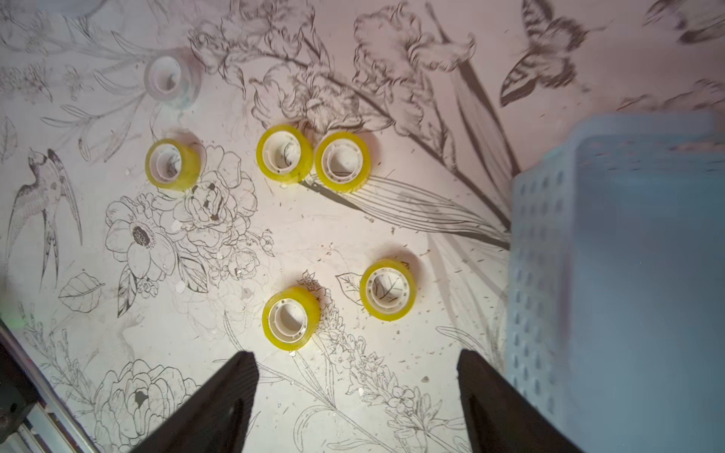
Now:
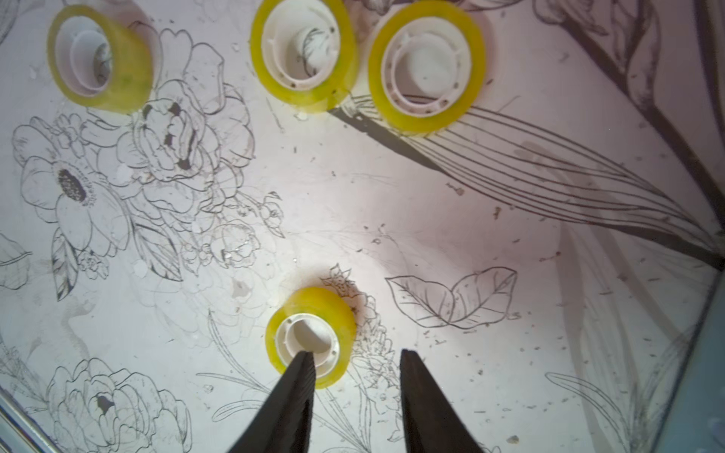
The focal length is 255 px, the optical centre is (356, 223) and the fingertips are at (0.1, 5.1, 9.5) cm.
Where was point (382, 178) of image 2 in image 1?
[329, 216]
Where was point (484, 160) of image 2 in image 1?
[382, 202]
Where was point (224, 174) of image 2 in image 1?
[238, 221]
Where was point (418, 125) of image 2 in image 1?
[344, 187]
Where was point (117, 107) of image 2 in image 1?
[179, 187]
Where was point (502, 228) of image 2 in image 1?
[397, 238]
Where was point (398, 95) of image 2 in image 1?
[331, 173]
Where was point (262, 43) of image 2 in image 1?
[262, 151]
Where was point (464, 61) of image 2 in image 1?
[360, 156]
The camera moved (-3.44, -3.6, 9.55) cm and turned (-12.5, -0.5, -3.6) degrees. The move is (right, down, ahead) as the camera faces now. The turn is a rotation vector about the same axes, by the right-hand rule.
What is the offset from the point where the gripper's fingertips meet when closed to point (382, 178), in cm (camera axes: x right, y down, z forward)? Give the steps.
In image 1: (329, 216)
Lens distortion: small
Corrected for the turn = (329, 216) rotated by (12.5, 0.5, 3.6) degrees = (333, 157)
Shift in x = 333 − 382 = -49 px
Pixels from centre = 333 − 356 = -23 px
Depth = (focal length × move right − pixels from centre × move ahead) / shift = (255 × (-3.44) − (-23) × 9.55) / (-49) = (-877.2 − (-219.65)) / (-49) = -657.55 / (-49) = 13.4 cm
Right of the camera ≈ 1.4 cm
Down from the camera ≈ -2.2 cm
Offset = (right, down, depth) − fingertips = (1.4, -2.2, 13.4) − (0.1, 5.1, 9.5) = (1.3, -7.3, 3.9) cm
Would the fingertips close on that exact spot? no
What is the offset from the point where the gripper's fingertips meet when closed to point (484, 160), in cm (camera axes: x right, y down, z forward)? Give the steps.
In image 1: (382, 202)
Lens distortion: small
Corrected for the turn = (382, 202) rotated by (12.5, 0.5, 3.6) degrees = (389, 146)
Shift in x = 389 − 484 = -95 px
Pixels from centre = 389 − 356 = 33 px
Depth = (focal length × move right − pixels from centre × move ahead) / shift = (255 × (-3.44) − 33 × 9.55) / (-95) = (-877.2 − 315.15) / (-95) = -1192.35 / (-95) = 12.6 cm
Right of the camera ≈ 6.4 cm
Down from the camera ≈ -2.9 cm
Offset = (right, down, depth) − fingertips = (6.4, -2.9, 12.6) − (0.1, 5.1, 9.5) = (6.3, -8.0, 3.1) cm
Would the fingertips close on that exact spot? no
